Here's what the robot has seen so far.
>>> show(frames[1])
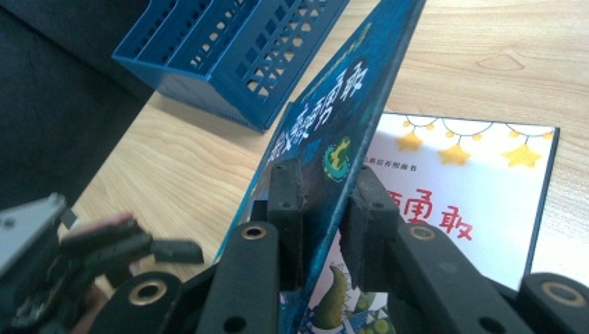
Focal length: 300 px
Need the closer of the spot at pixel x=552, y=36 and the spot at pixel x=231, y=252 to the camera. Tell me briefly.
The closer one is the spot at pixel x=231, y=252.
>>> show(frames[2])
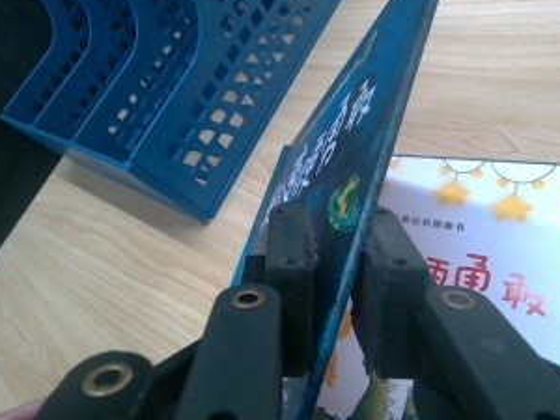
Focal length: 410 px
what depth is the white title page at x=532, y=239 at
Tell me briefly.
Roughly 8.3 in.
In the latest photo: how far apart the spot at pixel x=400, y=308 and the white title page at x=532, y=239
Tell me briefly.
Roughly 7.0 in.
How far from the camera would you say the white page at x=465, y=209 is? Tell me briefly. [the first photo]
It's about 7.7 in away.
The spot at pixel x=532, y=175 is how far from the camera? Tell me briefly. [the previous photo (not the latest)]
Its depth is about 7.3 in.
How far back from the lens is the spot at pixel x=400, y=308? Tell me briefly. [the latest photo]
The depth is 2.9 in.
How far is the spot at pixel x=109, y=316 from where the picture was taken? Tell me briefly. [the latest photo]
Roughly 13.6 in.
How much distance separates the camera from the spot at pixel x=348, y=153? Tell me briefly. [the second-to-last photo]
The camera is 3.5 in from the spot at pixel x=348, y=153.
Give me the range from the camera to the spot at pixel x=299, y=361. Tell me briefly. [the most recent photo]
The depth is 3.1 in.
